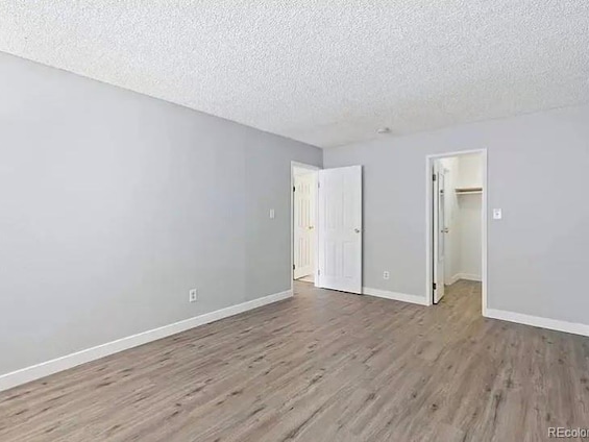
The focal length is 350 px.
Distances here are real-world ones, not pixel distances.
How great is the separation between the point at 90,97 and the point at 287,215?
2.91 metres

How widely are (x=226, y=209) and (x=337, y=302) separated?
2048 mm

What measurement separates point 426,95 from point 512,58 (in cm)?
83

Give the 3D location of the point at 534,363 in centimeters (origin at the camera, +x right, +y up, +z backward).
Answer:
(199, -118, -296)

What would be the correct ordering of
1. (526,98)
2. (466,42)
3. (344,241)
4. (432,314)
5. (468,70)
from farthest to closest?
1. (344,241)
2. (432,314)
3. (526,98)
4. (468,70)
5. (466,42)

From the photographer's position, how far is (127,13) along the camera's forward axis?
78.0 inches

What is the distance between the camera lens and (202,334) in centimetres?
360

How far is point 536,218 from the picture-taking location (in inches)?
156

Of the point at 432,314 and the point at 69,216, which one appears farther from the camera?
the point at 432,314

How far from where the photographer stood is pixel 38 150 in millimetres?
2593

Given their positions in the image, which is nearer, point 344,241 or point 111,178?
point 111,178

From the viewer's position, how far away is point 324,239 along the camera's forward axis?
579cm

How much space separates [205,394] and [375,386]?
1220 millimetres

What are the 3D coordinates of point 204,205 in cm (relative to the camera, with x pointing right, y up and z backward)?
(-103, 17, -392)

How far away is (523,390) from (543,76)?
2.48 metres

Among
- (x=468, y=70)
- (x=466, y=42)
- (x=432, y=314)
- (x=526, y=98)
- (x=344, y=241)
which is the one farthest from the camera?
(x=344, y=241)

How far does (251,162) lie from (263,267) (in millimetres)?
1422

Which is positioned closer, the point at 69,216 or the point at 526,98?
the point at 69,216

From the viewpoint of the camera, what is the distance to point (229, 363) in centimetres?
291

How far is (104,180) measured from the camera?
3008 millimetres

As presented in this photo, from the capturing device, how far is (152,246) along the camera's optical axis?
339 centimetres

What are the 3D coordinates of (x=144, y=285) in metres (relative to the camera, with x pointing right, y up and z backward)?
(-1.46, -0.62, -3.33)

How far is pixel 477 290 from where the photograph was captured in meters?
5.68
